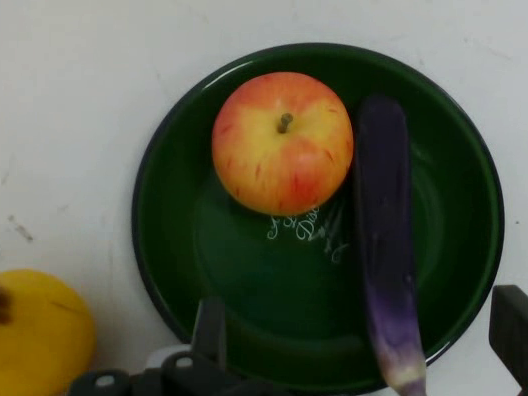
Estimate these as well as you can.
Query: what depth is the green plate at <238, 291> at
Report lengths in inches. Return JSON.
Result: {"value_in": 15.1}
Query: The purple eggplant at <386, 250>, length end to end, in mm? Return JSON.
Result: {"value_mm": 179}
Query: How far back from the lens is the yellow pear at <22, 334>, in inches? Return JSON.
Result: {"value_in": 12.2}
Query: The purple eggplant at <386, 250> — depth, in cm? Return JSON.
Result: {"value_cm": 33.9}
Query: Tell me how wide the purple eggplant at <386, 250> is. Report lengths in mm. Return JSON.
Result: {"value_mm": 29}
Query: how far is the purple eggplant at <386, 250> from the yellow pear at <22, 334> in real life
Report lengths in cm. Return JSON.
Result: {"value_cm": 19.8}
